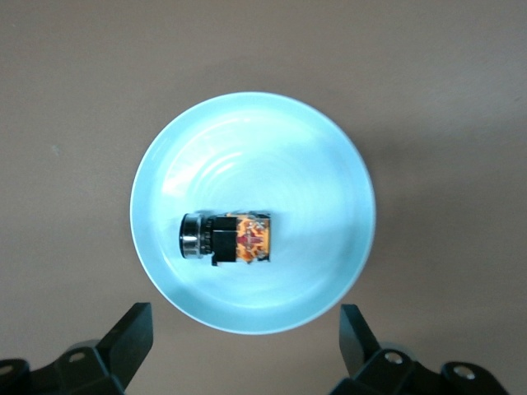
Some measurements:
(1) Going by the picture from the wrist, should the gripper shift up or shift down to point at the light blue plate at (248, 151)?
Solution: up
(2) how far ahead along the gripper direction is the light blue plate
Give it in mm. Number only.
Solution: 90
